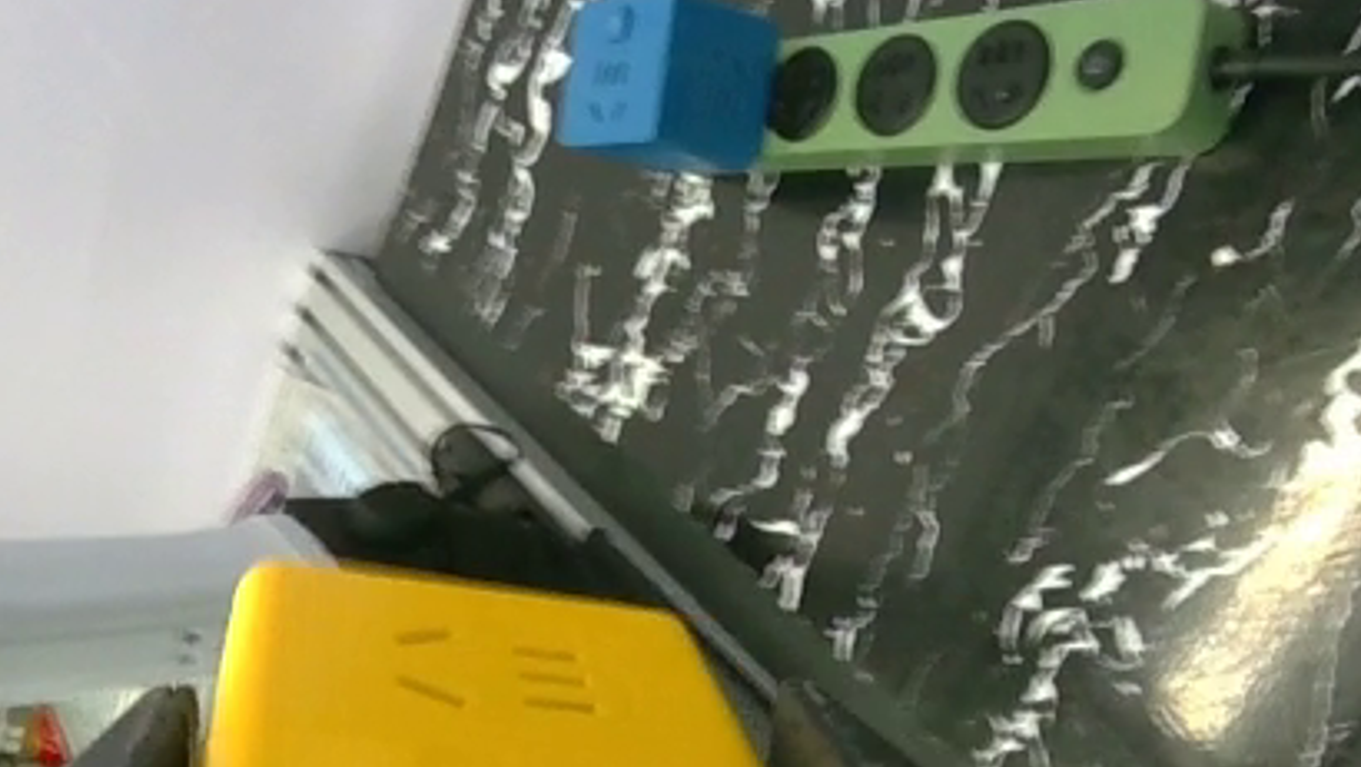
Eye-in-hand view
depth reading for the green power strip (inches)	17
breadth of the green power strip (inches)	2
